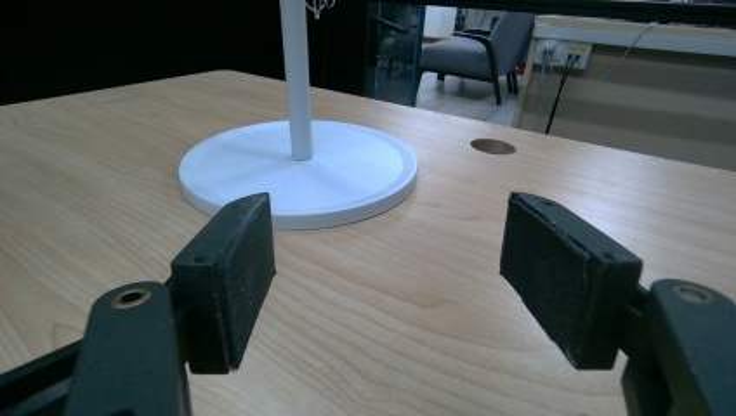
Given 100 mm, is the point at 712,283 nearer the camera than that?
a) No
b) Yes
a
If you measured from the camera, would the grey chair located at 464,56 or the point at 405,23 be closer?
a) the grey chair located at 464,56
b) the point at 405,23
b
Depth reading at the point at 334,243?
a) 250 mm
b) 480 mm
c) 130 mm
a
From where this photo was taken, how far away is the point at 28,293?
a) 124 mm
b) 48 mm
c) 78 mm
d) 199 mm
d
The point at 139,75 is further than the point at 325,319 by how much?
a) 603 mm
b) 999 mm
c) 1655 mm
b
